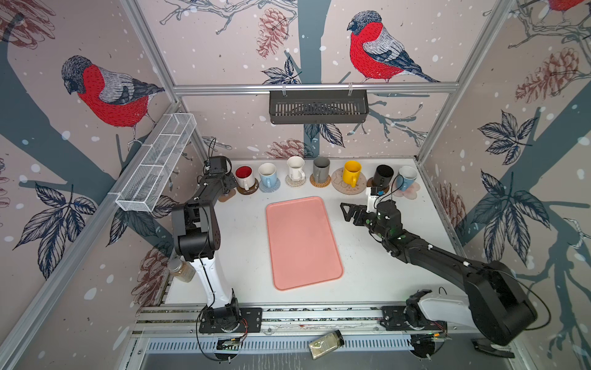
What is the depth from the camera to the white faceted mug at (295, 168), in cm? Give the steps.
Edge pixels: (295, 155), (295, 181)
Actual size ~ 12.2 cm
Size in the image = 181 - 155 = 26 px
Focal length ~ 220 px
Distance = focal length * actual size / size in the image = 220 * 12.2 / 26 = 103.2 cm
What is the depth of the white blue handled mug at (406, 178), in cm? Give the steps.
Edge pixels: (404, 191), (409, 165)
Actual size ~ 12.8 cm
Size in the image = sqrt((409 - 404)**2 + (191 - 165)**2) = 26 px
Distance = focal length * actual size / size in the image = 220 * 12.8 / 26 = 108.3 cm
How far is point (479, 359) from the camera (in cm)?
68.1
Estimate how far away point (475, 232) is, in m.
0.871
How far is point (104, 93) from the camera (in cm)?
65.1
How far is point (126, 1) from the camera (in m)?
0.703
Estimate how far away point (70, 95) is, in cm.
55.7
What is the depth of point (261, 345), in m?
0.705
